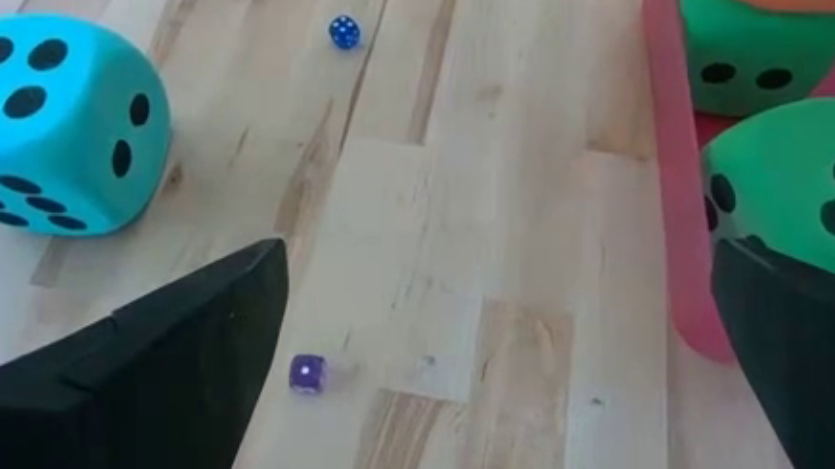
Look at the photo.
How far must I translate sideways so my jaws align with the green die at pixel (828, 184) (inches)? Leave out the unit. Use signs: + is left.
-5.4

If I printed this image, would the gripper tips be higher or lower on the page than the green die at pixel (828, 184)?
lower

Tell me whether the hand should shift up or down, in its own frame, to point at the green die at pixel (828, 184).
down

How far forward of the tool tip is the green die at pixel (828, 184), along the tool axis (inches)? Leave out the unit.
4.8

